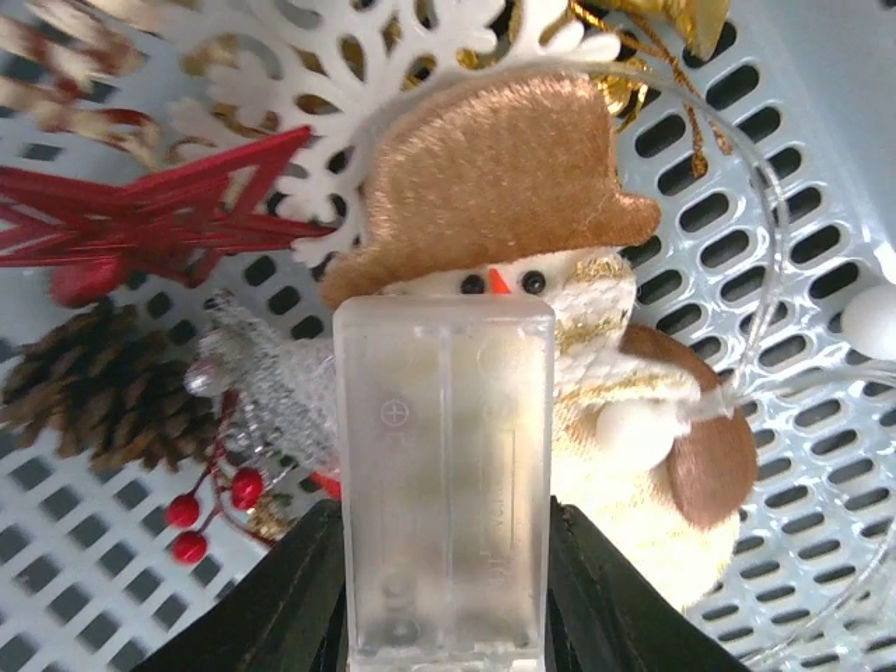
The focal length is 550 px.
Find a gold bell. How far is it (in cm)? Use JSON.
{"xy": [692, 24], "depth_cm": 9.2}
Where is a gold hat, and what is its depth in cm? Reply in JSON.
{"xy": [496, 174], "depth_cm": 9.3}
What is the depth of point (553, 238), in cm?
9.9
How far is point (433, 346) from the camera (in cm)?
8.2
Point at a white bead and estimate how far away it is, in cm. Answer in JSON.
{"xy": [870, 315], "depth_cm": 11.0}
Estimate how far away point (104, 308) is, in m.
0.136
